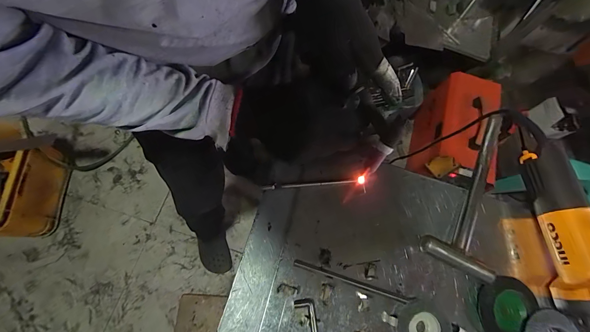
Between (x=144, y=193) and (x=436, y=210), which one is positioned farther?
(x=144, y=193)

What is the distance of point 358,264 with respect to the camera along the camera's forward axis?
1.190ft

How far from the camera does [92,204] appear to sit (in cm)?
120.6

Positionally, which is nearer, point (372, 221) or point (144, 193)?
point (372, 221)

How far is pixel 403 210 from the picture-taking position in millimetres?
395

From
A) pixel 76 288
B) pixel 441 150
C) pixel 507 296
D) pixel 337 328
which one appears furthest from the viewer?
pixel 76 288

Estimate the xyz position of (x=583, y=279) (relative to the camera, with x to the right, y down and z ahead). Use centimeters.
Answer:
(33.9, 13.3, 33.5)

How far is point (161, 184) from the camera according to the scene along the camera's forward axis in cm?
126.9

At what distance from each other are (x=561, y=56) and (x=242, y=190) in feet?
6.695

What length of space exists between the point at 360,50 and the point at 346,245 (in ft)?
0.805

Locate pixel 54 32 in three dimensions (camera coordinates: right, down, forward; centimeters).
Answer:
(-23.2, -12.8, 27.4)

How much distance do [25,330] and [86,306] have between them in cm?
21.1

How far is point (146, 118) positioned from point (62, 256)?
1.166 metres

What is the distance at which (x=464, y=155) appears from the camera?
98.1 centimetres

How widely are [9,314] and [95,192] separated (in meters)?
0.512

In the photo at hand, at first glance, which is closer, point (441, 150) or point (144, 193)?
point (441, 150)

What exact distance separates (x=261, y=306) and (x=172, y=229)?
0.986 m

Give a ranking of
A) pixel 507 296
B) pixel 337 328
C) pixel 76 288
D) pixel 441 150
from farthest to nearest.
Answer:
pixel 76 288 > pixel 441 150 > pixel 507 296 > pixel 337 328

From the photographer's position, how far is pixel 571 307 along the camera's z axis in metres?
0.342

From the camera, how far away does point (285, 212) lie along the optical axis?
0.374 meters

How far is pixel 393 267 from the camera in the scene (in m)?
0.368

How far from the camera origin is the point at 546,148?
397 millimetres

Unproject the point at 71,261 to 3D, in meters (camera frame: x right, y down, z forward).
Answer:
(-0.889, 0.378, 1.128)
